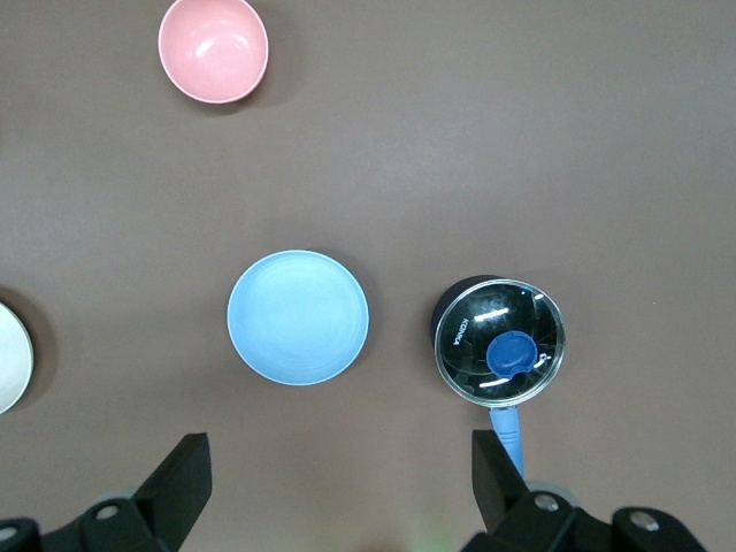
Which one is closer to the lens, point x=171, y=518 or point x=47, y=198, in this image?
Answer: Point x=171, y=518.
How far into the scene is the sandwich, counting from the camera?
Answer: The camera can't see the sandwich from here.
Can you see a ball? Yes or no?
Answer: No.
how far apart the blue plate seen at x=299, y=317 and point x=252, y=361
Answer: 91 mm.
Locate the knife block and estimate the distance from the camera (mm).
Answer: There isn't a knife block in this view.
